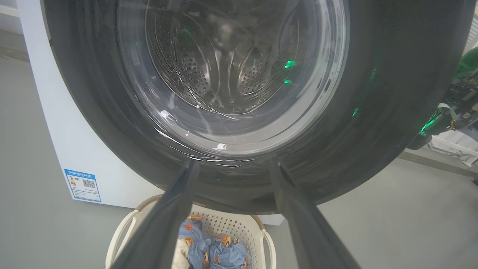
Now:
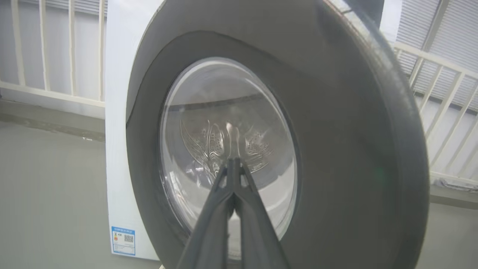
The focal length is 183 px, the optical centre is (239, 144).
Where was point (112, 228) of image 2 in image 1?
[66, 171]
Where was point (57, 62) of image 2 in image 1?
out of view
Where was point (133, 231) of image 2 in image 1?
[92, 176]
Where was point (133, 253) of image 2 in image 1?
[99, 200]
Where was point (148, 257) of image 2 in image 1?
[116, 204]
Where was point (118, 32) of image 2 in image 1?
out of view
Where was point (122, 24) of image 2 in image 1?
out of view
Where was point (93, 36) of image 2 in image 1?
out of view
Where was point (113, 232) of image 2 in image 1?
[68, 176]
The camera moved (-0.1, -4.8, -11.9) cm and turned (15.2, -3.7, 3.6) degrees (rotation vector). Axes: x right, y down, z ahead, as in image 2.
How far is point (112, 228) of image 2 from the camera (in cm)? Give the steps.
In image 1: (66, 171)
Lens distortion: too large to triangulate
Estimated depth ≈ 51.6 cm
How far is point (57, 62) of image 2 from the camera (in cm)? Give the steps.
In image 1: out of view, so can't triangulate
Estimated depth ≈ 114.3 cm
